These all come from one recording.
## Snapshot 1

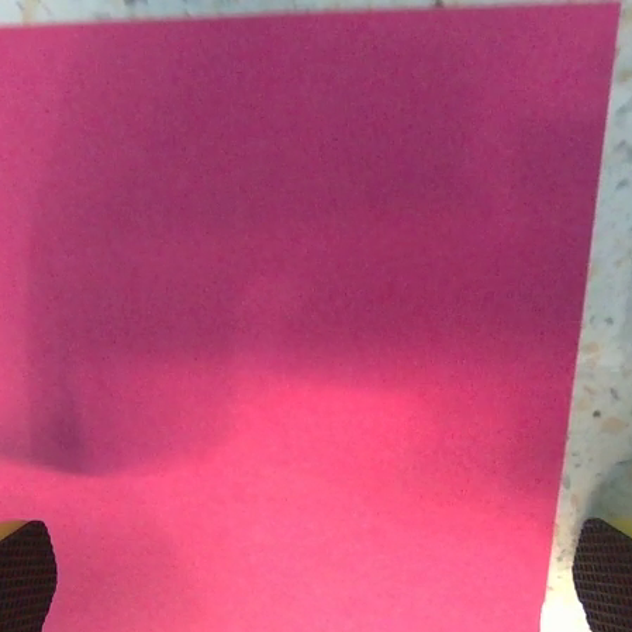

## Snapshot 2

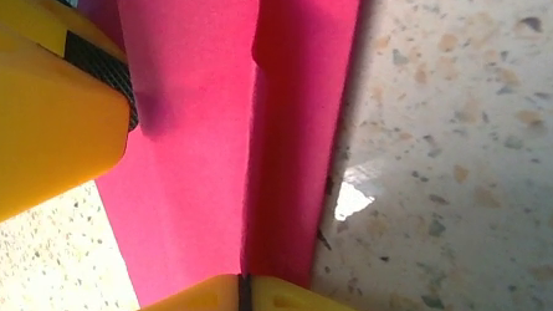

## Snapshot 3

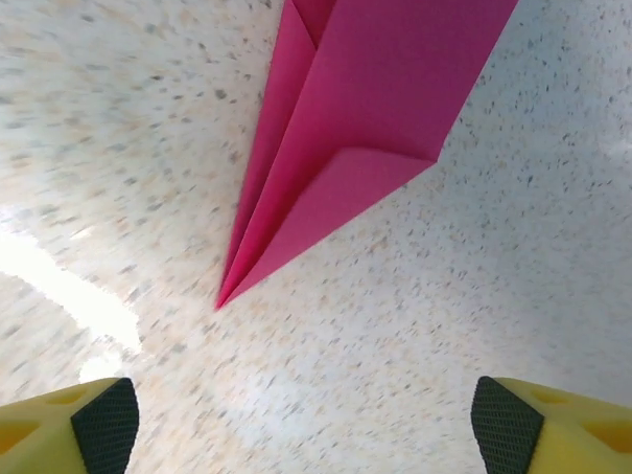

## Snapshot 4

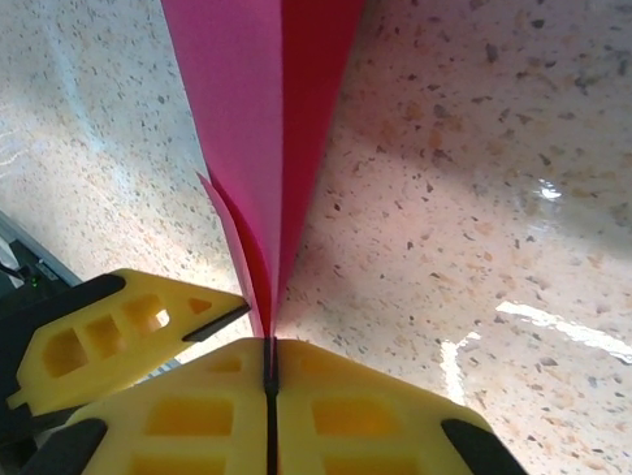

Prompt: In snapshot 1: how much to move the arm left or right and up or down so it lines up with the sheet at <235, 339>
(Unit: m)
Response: 0.014 metres to the left, 0.029 metres up

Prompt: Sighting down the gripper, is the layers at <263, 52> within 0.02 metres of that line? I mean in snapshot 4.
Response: no

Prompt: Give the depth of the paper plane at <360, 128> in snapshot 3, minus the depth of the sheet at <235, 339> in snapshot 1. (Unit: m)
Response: 0.077 metres

